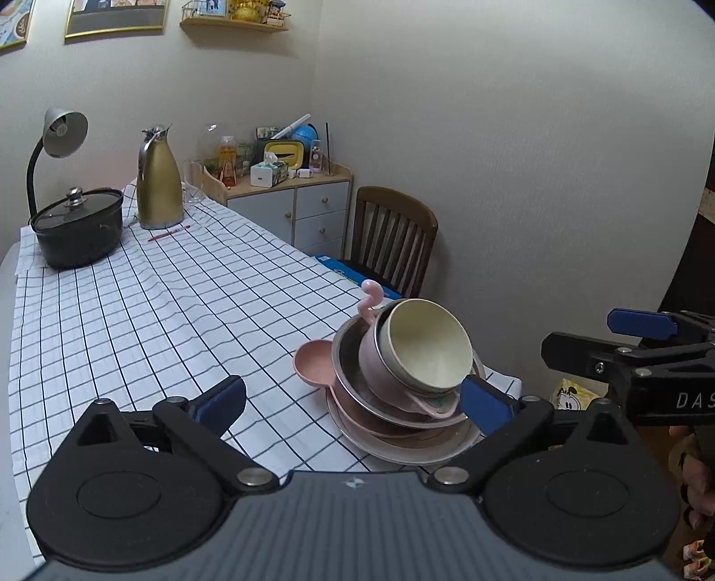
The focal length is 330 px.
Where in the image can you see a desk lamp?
(58,134)

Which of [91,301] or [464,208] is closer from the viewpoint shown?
[91,301]

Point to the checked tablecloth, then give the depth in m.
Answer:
[156, 313], 0.500 m

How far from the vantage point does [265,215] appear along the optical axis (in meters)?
1.15

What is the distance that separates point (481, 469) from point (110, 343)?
1.804 feet

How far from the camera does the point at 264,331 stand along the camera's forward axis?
506 millimetres

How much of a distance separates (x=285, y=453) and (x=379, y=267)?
3.695 ft

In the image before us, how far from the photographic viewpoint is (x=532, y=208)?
0.92 metres

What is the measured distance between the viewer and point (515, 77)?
783 mm

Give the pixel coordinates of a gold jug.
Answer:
[159,183]

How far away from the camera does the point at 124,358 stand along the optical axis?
40.1 cm

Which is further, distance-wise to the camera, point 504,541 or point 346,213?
point 346,213

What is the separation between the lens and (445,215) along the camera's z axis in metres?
1.15

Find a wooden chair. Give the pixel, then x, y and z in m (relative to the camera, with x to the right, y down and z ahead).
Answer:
[393, 241], at (0.145, -0.229, 1.314)

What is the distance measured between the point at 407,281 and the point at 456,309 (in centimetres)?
22.2

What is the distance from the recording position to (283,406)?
388 millimetres

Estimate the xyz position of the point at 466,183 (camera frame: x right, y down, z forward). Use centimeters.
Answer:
(37.6, -39.4, 104.8)

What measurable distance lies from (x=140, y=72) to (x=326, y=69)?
0.83m

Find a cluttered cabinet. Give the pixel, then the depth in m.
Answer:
(295, 209), 1.240 m

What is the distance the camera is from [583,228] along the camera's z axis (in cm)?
82.1

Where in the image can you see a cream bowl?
(426,346)

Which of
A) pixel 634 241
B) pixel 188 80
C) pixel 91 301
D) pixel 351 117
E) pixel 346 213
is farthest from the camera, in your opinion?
pixel 346 213

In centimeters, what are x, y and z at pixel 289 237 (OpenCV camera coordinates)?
(-26.4, -24.1, 128.4)
